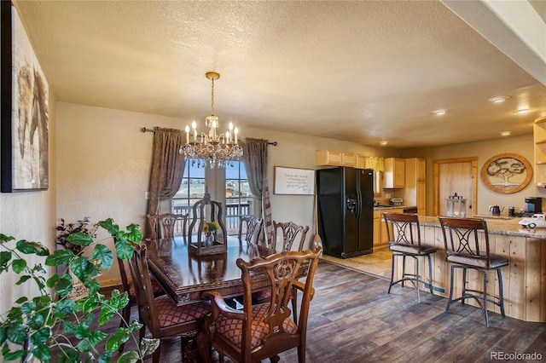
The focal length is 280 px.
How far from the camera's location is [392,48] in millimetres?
2135

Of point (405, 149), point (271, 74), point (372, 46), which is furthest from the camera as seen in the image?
point (405, 149)

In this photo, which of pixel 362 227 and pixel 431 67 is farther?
pixel 362 227

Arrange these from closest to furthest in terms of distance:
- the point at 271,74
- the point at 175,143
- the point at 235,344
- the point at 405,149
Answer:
1. the point at 235,344
2. the point at 271,74
3. the point at 175,143
4. the point at 405,149

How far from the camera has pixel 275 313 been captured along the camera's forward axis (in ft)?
5.41

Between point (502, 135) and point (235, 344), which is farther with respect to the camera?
point (502, 135)

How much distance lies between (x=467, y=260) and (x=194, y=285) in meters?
2.73

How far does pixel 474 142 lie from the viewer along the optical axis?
6.33 meters

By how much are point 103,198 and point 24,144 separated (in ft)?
8.27

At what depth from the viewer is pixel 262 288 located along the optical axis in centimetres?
190

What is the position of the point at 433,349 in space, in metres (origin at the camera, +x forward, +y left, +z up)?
(2.37, -1.36, -1.42)

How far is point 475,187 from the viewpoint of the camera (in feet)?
20.7

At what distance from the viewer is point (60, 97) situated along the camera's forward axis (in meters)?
3.34

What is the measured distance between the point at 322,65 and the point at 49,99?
2804 millimetres

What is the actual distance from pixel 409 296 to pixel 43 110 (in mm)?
4177

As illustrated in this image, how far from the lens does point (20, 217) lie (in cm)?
153

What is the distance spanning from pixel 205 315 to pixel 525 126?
5.82m

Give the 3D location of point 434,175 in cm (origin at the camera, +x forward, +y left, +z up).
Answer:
(709, -409, 16)

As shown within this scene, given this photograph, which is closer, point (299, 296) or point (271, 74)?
point (271, 74)

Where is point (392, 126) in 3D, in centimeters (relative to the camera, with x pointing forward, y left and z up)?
(482, -206, 95)

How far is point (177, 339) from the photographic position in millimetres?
2549

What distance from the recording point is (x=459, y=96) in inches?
126

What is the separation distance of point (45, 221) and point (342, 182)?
14.6ft
